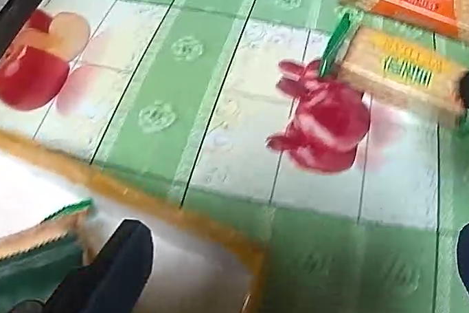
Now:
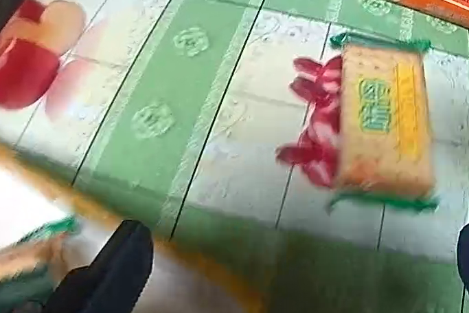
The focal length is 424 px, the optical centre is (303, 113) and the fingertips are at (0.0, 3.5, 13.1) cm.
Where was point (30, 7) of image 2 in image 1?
[39, 18]
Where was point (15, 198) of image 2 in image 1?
[35, 185]
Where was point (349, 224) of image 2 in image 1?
[332, 200]
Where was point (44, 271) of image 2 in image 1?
[74, 237]
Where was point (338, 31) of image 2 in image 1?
[316, 37]
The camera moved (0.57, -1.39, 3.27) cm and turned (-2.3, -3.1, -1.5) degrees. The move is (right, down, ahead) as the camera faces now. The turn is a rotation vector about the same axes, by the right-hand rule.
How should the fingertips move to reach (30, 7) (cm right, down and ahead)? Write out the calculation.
Same point in image 1: (39, 18)
Lens distortion: too large to triangulate
Depth ≈ 23.0 cm
Right of the camera ≈ -17.9 cm
Down from the camera ≈ -6.9 cm
Offset = (right, down, depth) - fingertips = (-17.9, -6.9, 23.0) - (0.0, 3.5, 13.1) = (-17.9, -10.4, 9.9) cm
If I closed now, would that point be between the fingertips? no
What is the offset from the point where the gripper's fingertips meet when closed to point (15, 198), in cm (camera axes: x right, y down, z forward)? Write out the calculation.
Same point in image 1: (35, 185)
Lens distortion: too large to triangulate
Depth ≈ 17.3 cm
Right of the camera ≈ -14.4 cm
Down from the camera ≈ 4.3 cm
Offset = (right, down, depth) - fingertips = (-14.4, 4.3, 17.3) - (0.0, 3.5, 13.1) = (-14.4, 0.8, 4.2) cm
If I closed now, would that point be between the fingertips? no
